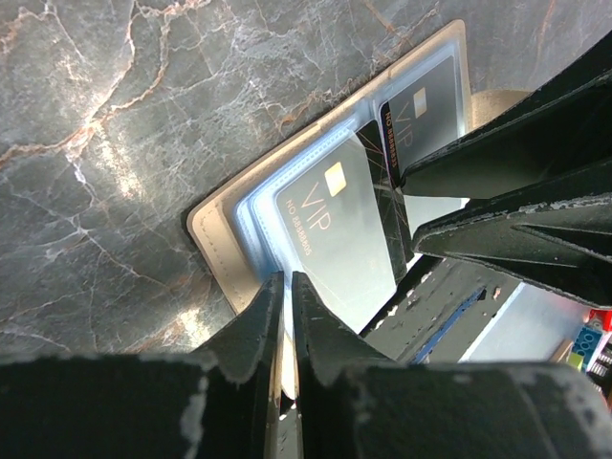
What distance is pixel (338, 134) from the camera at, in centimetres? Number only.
14.8
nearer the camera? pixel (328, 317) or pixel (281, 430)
pixel (328, 317)
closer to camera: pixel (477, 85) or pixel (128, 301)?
pixel (128, 301)
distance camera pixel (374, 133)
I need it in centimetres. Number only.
16.1
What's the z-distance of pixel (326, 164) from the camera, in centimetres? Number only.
14.7
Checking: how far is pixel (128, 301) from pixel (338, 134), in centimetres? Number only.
8.9
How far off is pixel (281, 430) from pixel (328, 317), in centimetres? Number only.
11.9
